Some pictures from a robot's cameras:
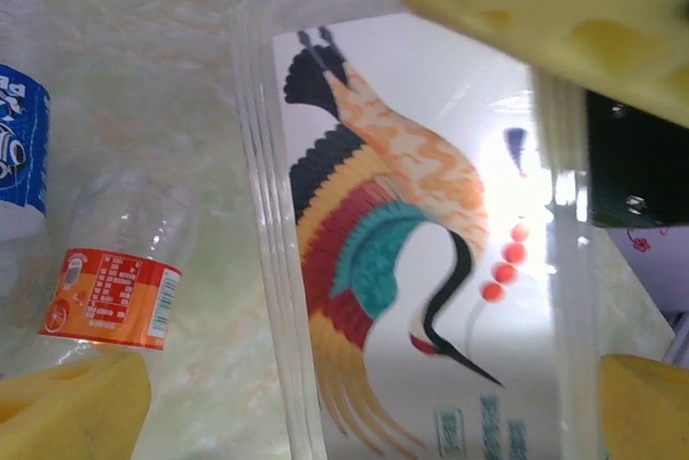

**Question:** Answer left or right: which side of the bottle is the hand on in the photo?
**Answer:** right

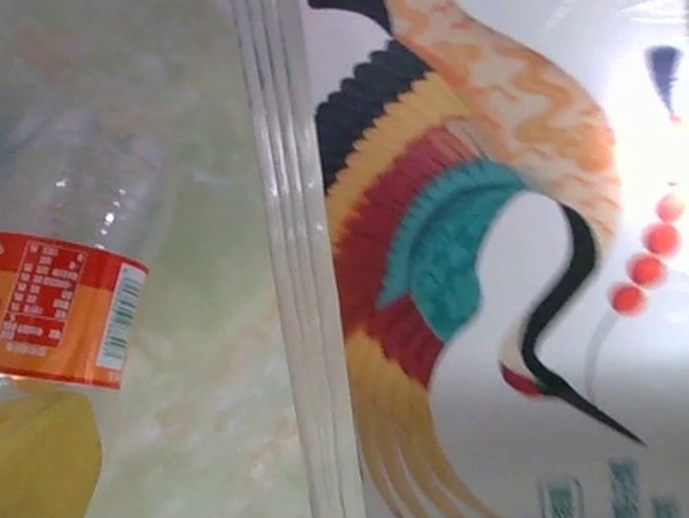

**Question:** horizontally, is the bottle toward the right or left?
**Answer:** left

